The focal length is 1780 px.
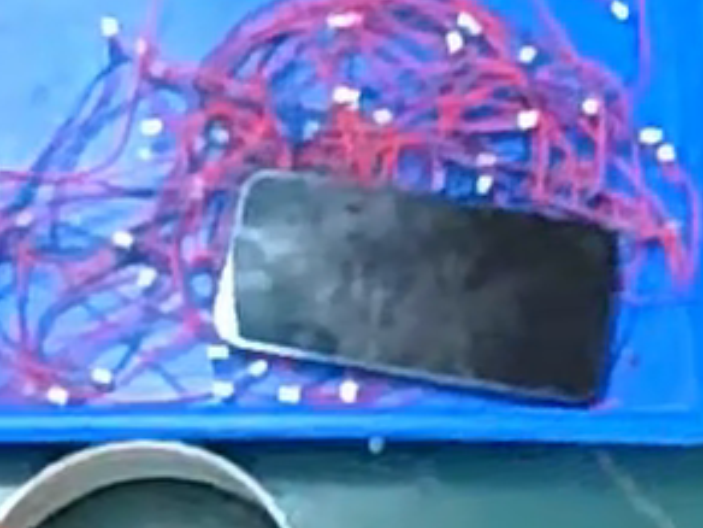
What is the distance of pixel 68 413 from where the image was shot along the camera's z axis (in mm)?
654

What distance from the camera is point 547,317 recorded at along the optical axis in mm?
665

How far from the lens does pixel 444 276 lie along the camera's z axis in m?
0.668

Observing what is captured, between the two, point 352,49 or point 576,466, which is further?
point 352,49

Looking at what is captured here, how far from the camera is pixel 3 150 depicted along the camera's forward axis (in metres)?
0.707

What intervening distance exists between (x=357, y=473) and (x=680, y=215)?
0.160 m

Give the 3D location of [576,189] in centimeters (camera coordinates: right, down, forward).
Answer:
(8.8, -2.9, 69.3)

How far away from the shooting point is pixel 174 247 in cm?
68.9

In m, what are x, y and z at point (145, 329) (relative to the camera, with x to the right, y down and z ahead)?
(-0.078, 0.025, 0.678)

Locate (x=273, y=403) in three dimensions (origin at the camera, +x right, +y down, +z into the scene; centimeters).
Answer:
(-2.8, 5.1, 65.2)

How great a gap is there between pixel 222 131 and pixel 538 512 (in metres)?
0.193

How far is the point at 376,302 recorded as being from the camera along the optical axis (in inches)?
26.27

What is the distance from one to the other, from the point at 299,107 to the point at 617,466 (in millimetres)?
188

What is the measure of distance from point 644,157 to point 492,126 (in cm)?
6.1

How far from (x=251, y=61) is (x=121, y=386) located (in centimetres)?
14.3

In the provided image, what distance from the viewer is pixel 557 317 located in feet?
2.185

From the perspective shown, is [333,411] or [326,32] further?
[326,32]

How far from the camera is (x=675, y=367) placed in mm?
668

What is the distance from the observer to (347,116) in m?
0.704

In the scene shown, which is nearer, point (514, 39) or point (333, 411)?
point (333, 411)

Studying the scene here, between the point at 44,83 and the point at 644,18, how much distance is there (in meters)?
0.245
